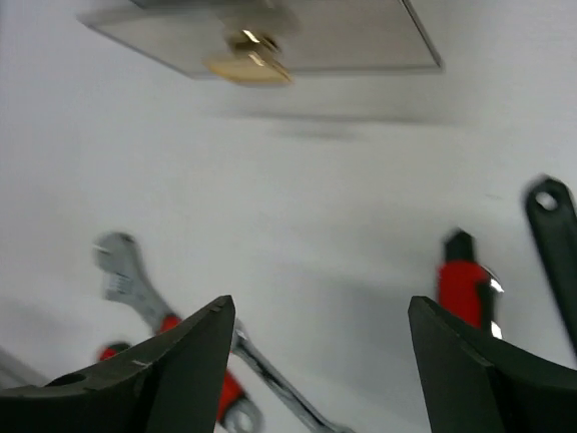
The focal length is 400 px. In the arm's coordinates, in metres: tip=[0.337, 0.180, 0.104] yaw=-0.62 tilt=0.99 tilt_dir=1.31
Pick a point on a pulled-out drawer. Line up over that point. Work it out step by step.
Pulled-out drawer: pixel (260, 36)
Where the gripper would land: (409, 287)
Gap right in the image ≈ -0.026 m
Gap up in the image ≈ 0.113 m
Image right, in the arm's axes = (cos(yaw), sin(yaw)) = (cos(-0.62), sin(-0.62)) = (0.814, -0.581)
Image up, in the arm's axes = (-sin(yaw), cos(yaw)) = (0.581, 0.814)
Move = gap right * image right + gap up * image up = -0.026 * (0.814, -0.581) + 0.113 * (0.581, 0.814) = (0.044, 0.107) m
Target = tip + move = (0.337, 0.180) + (0.044, 0.107) = (0.381, 0.287) m
Length of the move = sqrt(0.044^2 + 0.107^2) = 0.116 m
Already lined up (within 0.02 m)? 0.116 >= 0.02, so no
